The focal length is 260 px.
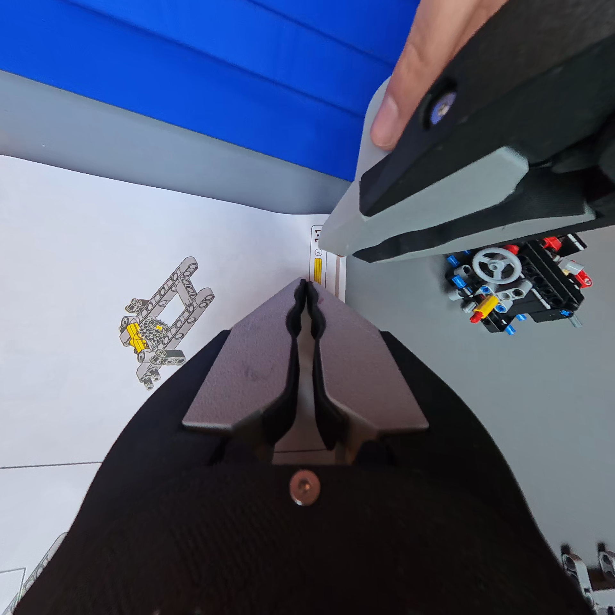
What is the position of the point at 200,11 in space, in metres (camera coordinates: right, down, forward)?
(-0.042, -0.115, 0.100)

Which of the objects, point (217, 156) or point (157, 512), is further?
point (217, 156)

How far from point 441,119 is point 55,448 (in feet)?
0.561

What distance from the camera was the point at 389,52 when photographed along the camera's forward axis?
103mm

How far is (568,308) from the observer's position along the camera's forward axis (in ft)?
0.485

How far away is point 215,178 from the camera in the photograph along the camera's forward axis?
0.517ft

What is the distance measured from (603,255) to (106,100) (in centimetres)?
41.8

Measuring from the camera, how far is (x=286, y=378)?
0.077 metres

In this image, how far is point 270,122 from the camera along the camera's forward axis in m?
0.145

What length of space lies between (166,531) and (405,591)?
3.9 centimetres

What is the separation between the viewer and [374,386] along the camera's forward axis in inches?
2.95

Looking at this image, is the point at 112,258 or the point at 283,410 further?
the point at 112,258

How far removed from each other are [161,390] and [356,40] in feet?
0.474

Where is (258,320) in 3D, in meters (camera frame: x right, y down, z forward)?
(-0.019, 0.005, 0.101)

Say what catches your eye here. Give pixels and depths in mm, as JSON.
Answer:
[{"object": "grey steering wheel", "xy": [496, 266], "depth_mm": 145}, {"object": "grey worktop", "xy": [512, 397], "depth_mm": 181}, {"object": "open instruction booklet", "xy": [100, 233], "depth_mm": 131}]

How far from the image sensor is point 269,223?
15.8 centimetres

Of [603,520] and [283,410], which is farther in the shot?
[603,520]

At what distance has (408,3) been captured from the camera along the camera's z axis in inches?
3.48
